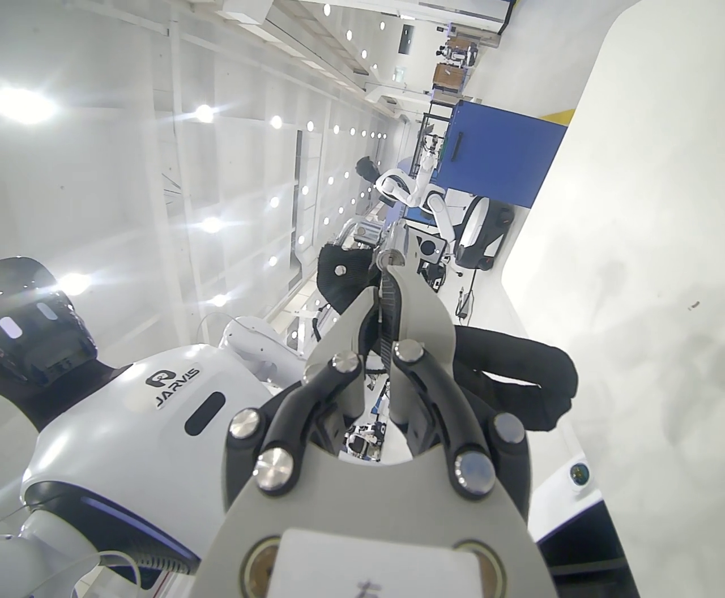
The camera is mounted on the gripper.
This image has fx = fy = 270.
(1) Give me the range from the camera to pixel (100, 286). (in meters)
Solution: approximately 2.780 m
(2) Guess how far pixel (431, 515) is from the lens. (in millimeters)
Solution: approximately 50 mm
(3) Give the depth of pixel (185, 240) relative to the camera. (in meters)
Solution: approximately 3.577 m
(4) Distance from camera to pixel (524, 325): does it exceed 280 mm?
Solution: yep
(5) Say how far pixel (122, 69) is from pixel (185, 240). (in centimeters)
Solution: approximately 189.4 cm
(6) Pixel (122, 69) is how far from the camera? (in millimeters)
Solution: approximately 2420 mm
